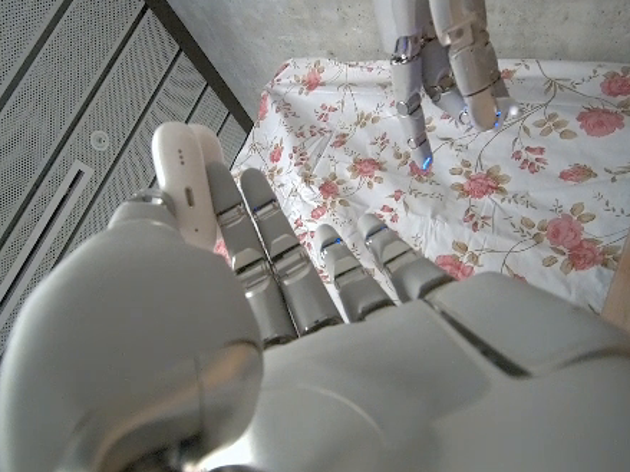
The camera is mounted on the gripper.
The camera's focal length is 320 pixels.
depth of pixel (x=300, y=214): 79.8 centimetres
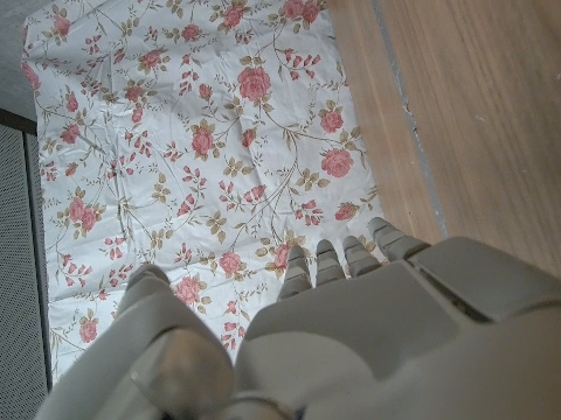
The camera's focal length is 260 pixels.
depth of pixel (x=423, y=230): 30.5 centimetres
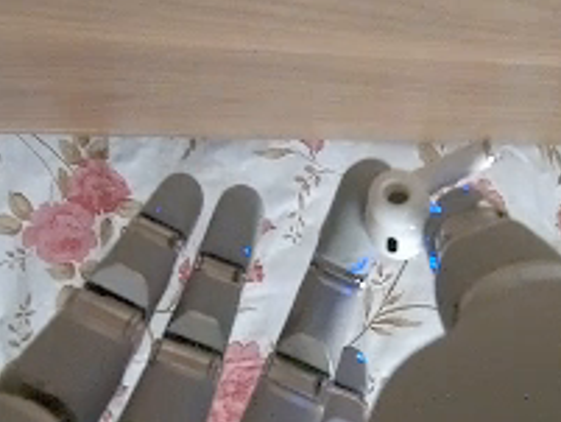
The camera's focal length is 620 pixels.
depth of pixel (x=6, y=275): 54.4 centimetres
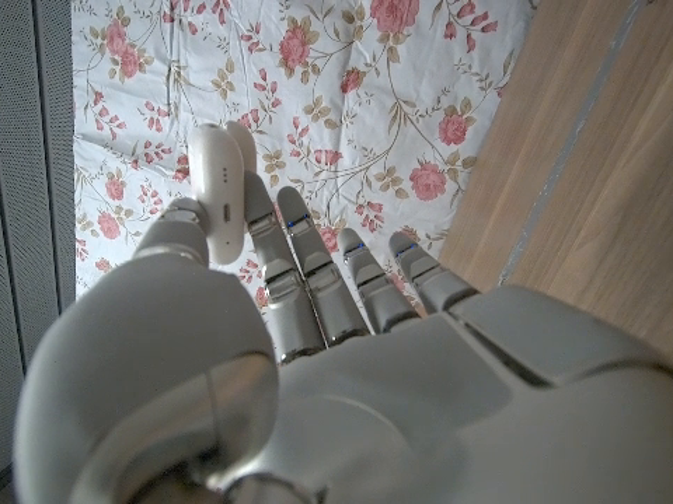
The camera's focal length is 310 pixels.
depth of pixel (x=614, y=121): 25.2 centimetres
